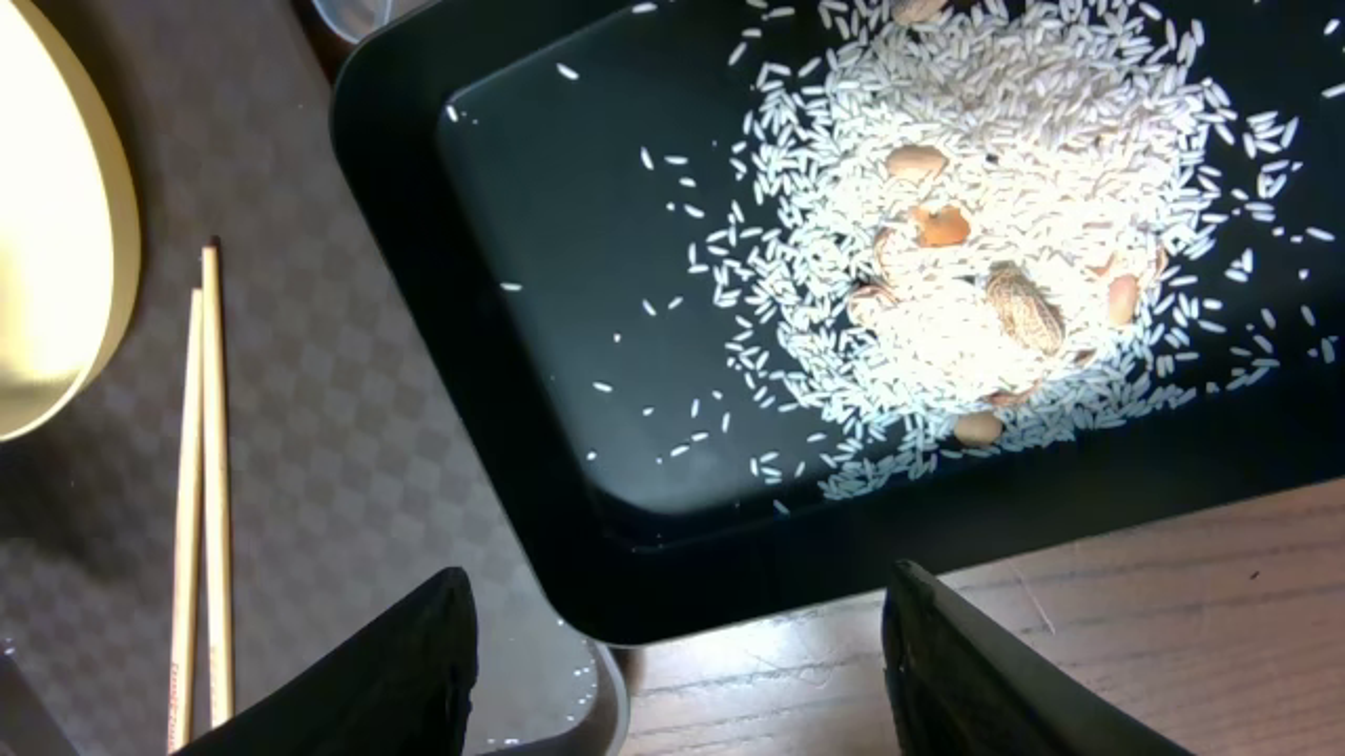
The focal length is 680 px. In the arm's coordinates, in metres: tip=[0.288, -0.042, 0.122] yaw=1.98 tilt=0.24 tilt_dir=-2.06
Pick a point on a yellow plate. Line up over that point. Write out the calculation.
Yellow plate: pixel (68, 192)
Spot straight below the gripper: (729, 386)
Error right in the picture ~ -0.238 m
Error up in the picture ~ 0.061 m
Picture right, in the arm's axes = (cos(yaw), sin(yaw)) = (cos(1.98), sin(1.98)) = (-0.398, 0.917)
Picture up, in the arm's axes = (-sin(yaw), cos(yaw)) = (-0.917, -0.398)
Move = error right * picture right + error up * picture up = -0.238 * (-0.398, 0.917) + 0.061 * (-0.917, -0.398) = (0.039, -0.243) m
Goal = tip + move = (0.288, -0.042) + (0.039, -0.243) = (0.327, -0.285) m
Distance to move = sqrt(0.039**2 + (-0.243)**2) = 0.246 m
Lined up to begin with (within 0.02 m)? 0.246 >= 0.02, so no
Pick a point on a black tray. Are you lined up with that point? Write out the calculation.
Black tray: pixel (507, 196)
Spot straight below the gripper: (729, 386)
Error right in the picture ~ -0.072 m
Error up in the picture ~ 0.060 m
Picture right, in the arm's axes = (cos(yaw), sin(yaw)) = (cos(1.98), sin(1.98)) = (-0.398, 0.917)
Picture up, in the arm's axes = (-sin(yaw), cos(yaw)) = (-0.917, -0.398)
Move = error right * picture right + error up * picture up = -0.072 * (-0.398, 0.917) + 0.060 * (-0.917, -0.398) = (-0.026, -0.090) m
Goal = tip + move = (0.288, -0.042) + (-0.026, -0.090) = (0.262, -0.132) m
Distance to move = sqrt((-0.026)**2 + (-0.090)**2) = 0.094 m
Lined up (within 0.02 m)? 0.094 >= 0.02, so no
